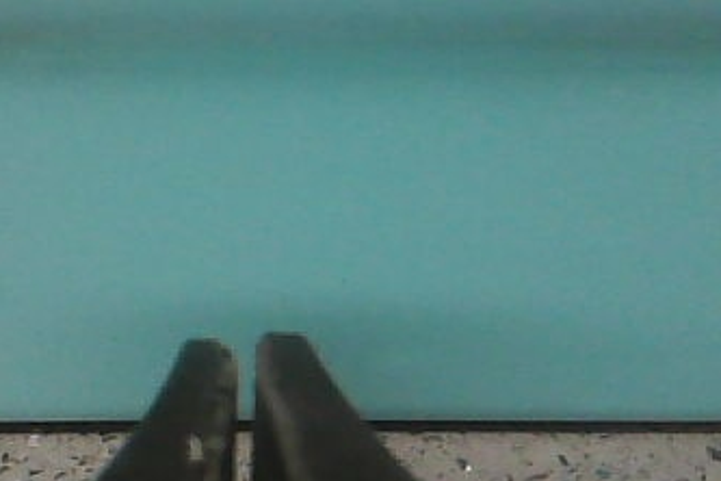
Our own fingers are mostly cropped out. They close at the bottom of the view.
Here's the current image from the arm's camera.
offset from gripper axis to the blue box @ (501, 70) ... 4.5 cm to the right, then 2.4 cm up
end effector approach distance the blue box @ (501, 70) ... 7.4 cm
